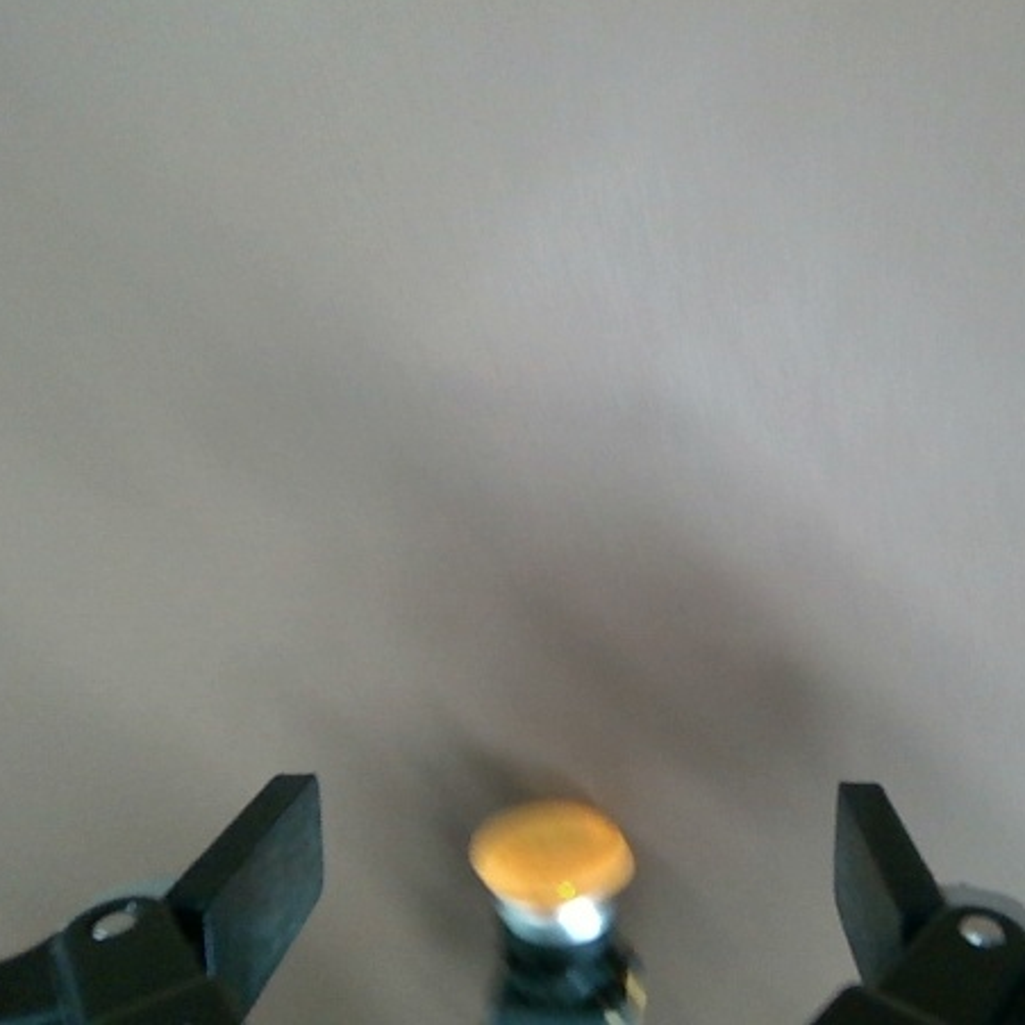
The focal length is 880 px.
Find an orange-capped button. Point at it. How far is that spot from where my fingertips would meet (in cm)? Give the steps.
Where the fingertips would meet: at (586, 803), depth ≈ 16.4 cm
Orange-capped button: at (544, 855), depth ≈ 22.7 cm
Forward = object depth − fingertip depth = 22.7 − 16.4 = 6.3 cm
Right of the fingertips ≈ -1.5 cm
Down from the fingertips ≈ 3.7 cm
Total distance = √(forward² + right² + down²) = √(6.3² + (-1.5)² + 3.7²) = 7.5 cm
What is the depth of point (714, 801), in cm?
23.9
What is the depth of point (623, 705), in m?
0.240
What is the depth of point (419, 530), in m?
0.242
